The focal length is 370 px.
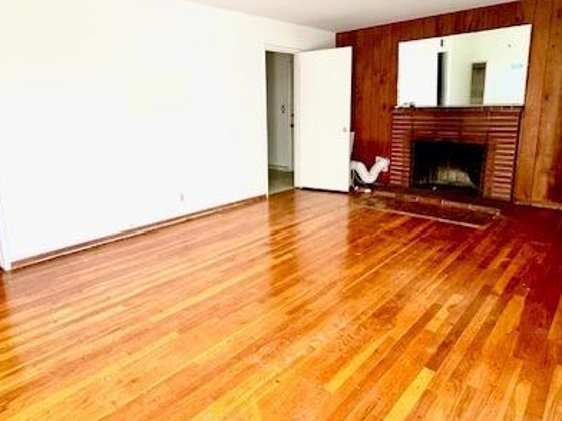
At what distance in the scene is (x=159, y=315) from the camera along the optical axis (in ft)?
7.37

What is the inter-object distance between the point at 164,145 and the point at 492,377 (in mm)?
3198

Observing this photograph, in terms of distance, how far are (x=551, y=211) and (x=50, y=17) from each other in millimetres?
5326

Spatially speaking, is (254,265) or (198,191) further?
(198,191)

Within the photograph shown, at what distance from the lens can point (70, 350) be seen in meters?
1.93

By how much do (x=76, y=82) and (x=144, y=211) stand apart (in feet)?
4.53

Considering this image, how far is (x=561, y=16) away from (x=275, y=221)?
3694mm

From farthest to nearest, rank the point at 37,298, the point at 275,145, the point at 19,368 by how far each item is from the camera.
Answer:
the point at 275,145, the point at 37,298, the point at 19,368

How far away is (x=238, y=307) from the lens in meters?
2.36

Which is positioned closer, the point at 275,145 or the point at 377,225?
the point at 377,225

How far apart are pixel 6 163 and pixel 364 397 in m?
2.88

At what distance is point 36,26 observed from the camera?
2.58 m

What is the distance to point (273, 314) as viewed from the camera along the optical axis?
229 centimetres

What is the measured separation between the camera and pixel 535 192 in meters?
4.58

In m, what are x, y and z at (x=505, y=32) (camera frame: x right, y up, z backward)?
(2.52, 2.05, -4.27)

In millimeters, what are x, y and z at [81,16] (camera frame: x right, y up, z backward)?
(-1701, 1651, -2808)

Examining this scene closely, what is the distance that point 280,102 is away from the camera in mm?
6800

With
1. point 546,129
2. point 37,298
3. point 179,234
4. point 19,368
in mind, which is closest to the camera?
point 19,368

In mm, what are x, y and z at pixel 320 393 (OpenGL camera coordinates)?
(155, -778, -1710)

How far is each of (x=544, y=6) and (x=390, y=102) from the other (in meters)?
1.89

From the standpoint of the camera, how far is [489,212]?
170 inches

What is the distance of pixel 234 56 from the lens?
421 cm

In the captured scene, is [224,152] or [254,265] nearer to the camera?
[254,265]
